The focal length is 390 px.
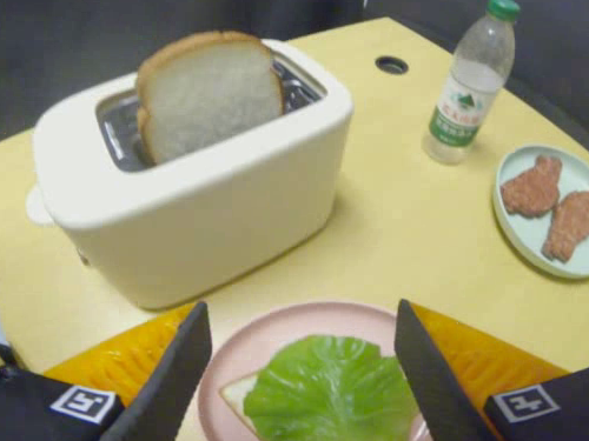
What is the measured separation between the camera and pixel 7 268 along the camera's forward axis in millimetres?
327

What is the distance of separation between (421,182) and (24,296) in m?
0.46

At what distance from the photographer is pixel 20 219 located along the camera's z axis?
14.32 inches

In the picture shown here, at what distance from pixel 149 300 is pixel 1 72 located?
562 millimetres

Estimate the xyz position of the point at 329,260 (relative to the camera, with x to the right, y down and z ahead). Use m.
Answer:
(0.033, 0.046, 0.377)

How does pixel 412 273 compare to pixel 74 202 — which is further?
pixel 412 273

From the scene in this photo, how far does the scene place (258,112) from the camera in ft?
0.81

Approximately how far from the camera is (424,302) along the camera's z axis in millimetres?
355

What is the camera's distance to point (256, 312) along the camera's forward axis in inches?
13.37

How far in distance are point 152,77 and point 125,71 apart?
0.54 m

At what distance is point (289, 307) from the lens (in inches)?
12.47

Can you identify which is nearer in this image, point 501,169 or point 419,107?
point 501,169

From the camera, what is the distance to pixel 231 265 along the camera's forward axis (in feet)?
1.05

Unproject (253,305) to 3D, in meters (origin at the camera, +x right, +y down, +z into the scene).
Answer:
(-0.037, 0.089, 0.344)

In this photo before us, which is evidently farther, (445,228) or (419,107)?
(419,107)

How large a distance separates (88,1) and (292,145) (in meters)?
0.55

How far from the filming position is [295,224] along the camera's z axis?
328 mm

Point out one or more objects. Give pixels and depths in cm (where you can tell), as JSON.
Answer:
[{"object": "greens", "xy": [331, 405]}, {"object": "toaster", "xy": [196, 202], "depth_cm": 22.2}, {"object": "slice", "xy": [209, 94], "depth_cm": 22.0}]
